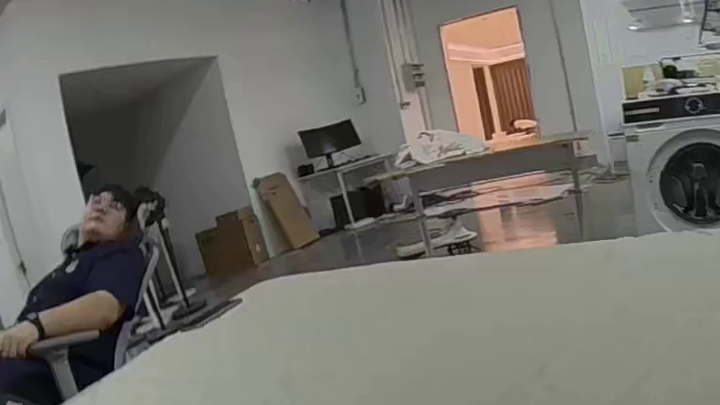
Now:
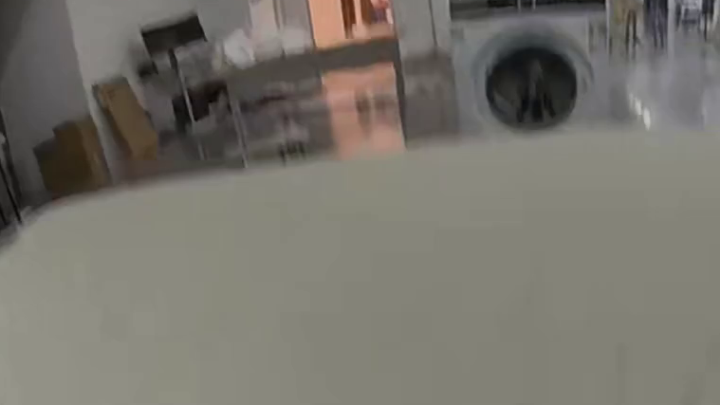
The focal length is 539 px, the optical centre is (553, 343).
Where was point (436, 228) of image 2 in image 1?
[716, 299]
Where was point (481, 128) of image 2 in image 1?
[658, 224]
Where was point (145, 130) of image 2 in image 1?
[305, 224]
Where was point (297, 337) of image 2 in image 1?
[639, 379]
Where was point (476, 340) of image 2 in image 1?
out of view
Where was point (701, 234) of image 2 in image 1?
out of view
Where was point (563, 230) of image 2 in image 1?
out of view
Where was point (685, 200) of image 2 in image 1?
out of view
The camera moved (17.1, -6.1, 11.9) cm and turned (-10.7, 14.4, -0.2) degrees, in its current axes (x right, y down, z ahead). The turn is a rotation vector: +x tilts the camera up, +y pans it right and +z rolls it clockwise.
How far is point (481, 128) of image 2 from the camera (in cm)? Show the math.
In image 1: (658, 224)
Lens distortion: too large to triangulate
Estimated depth ≈ 199.4 cm
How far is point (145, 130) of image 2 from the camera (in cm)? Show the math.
In image 1: (305, 224)
Lens distortion: too large to triangulate
Estimated depth ≈ 426.2 cm
